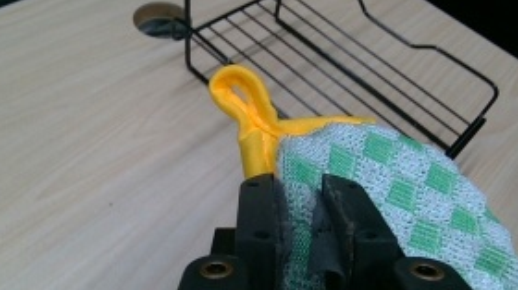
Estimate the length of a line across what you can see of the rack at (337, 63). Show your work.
True span ≈ 29.0 cm
Opposite edges: (186, 12), (495, 85)
Apparent span = √((495 − 186)² + (85 − 12)²) = 318 px
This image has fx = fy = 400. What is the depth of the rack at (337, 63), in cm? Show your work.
Depth = focal length × true span / apparent span = 400 × 29.0 / 318 = 36.5 cm
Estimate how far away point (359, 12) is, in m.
0.40
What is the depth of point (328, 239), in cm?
9.2
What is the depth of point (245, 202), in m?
0.10
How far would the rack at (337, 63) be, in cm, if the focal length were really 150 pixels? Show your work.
Depth = focal length × true span / apparent span = 150 × 29.0 / 318 = 13.7 cm
